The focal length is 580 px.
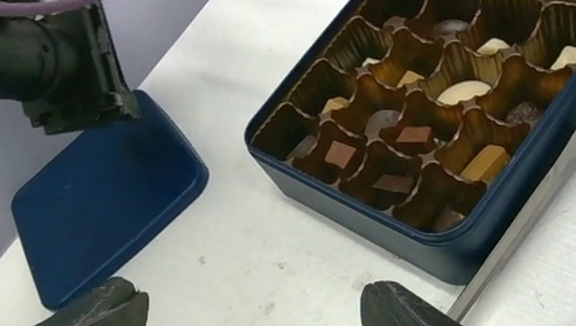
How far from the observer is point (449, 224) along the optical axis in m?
0.344

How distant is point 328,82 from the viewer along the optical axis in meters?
0.448

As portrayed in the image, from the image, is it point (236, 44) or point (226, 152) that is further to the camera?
point (236, 44)

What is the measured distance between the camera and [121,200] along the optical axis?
1.703 feet

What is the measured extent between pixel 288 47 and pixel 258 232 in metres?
0.196

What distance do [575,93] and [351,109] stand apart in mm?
142

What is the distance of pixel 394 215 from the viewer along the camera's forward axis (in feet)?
1.130

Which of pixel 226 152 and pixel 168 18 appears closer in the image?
pixel 226 152

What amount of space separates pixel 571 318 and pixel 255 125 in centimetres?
23.5

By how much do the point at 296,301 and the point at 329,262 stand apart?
0.035 m

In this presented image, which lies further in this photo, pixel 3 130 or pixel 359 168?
pixel 3 130

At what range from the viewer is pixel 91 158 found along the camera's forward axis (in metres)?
0.573

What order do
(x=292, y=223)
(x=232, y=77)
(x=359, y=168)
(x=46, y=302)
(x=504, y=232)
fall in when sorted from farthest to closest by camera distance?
(x=232, y=77)
(x=46, y=302)
(x=292, y=223)
(x=359, y=168)
(x=504, y=232)

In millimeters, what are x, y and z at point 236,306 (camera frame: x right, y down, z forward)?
(-37, 103, 408)

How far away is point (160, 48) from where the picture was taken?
69.4 cm

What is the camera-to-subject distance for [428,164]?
1.141ft

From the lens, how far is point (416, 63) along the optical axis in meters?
0.432

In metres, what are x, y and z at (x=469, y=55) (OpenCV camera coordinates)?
(0.118, -0.069, 0.394)

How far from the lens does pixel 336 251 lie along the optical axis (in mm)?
398

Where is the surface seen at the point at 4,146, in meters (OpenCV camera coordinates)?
(-0.295, -0.017, 0.597)

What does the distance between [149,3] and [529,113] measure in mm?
455

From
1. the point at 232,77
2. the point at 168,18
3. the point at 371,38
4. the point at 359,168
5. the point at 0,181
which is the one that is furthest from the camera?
the point at 168,18

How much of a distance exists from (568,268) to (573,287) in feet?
0.039
